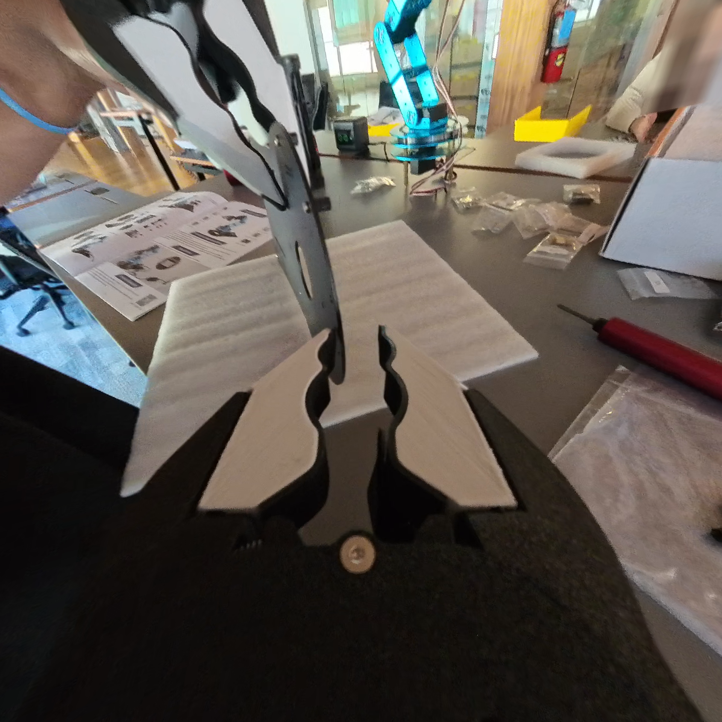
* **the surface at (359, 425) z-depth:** 21.1 cm
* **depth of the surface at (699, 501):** 15.4 cm
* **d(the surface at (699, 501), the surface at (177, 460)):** 23.5 cm
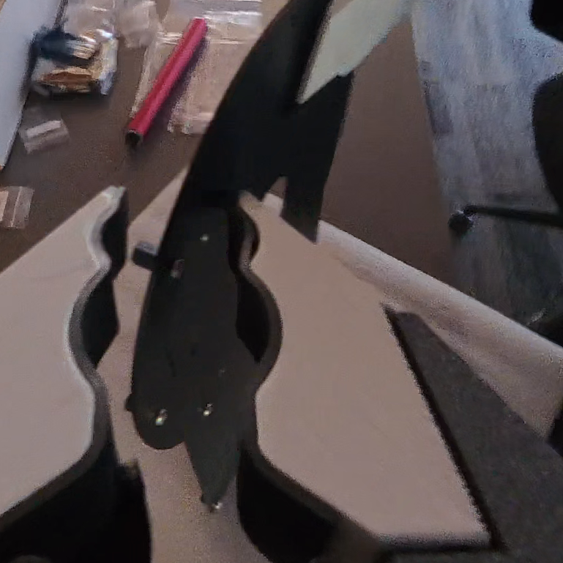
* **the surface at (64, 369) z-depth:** 8.0 cm
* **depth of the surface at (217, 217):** 15.3 cm
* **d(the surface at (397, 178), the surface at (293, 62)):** 33.8 cm
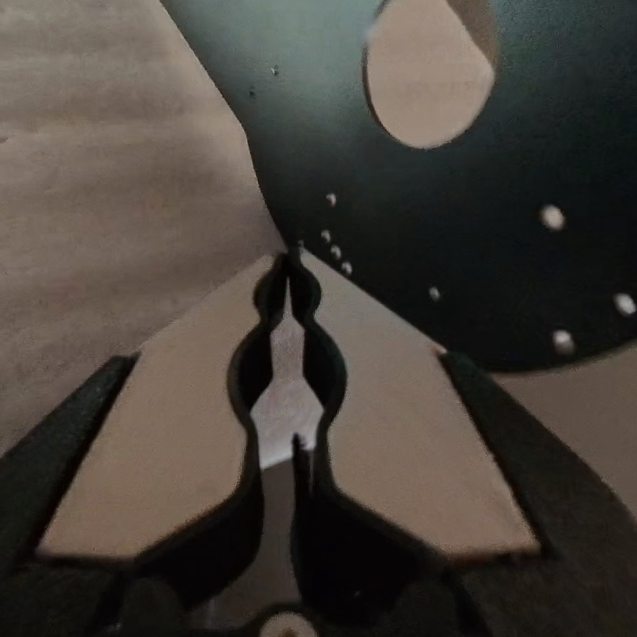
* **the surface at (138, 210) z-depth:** 17.2 cm
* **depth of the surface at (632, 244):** 10.6 cm
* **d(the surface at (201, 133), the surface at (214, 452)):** 15.1 cm
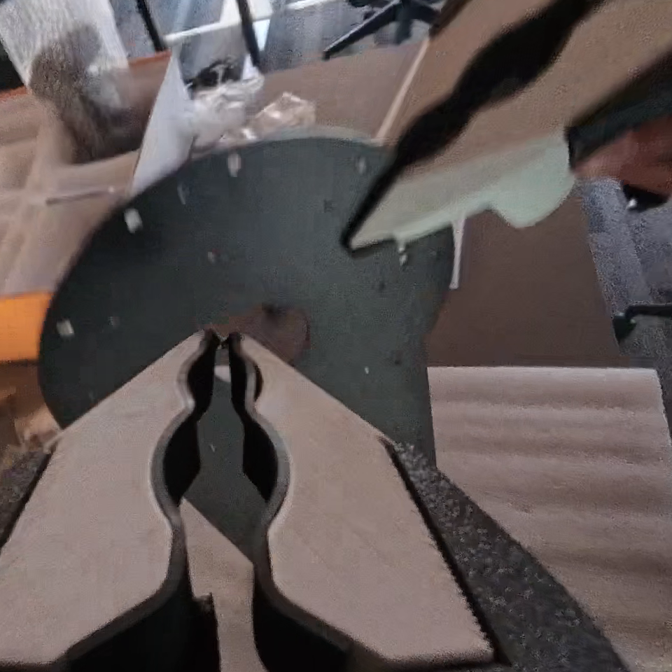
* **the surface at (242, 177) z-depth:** 16.2 cm
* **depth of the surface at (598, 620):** 32.7 cm
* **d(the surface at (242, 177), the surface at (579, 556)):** 30.4 cm
